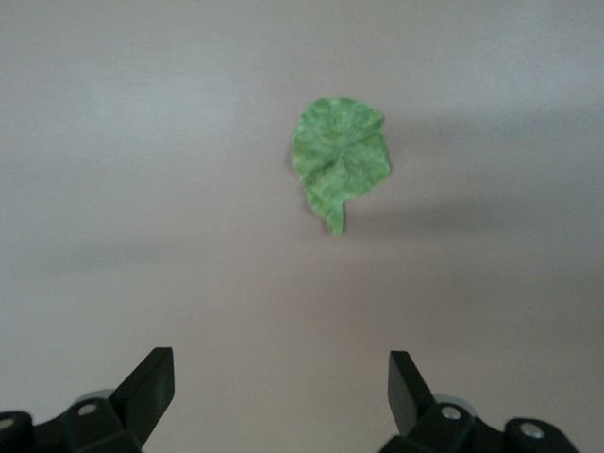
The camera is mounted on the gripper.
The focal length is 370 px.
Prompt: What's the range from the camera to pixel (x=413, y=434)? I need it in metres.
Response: ~0.092 metres.

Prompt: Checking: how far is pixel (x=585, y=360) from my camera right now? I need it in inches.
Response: ~18.5 inches.

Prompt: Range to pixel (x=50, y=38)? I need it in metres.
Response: ~0.375 metres.

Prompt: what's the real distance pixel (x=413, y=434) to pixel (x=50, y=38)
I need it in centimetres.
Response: ~47.7 centimetres.

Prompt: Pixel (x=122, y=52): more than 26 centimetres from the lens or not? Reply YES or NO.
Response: YES.

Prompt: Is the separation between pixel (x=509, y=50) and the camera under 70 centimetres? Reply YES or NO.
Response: YES.

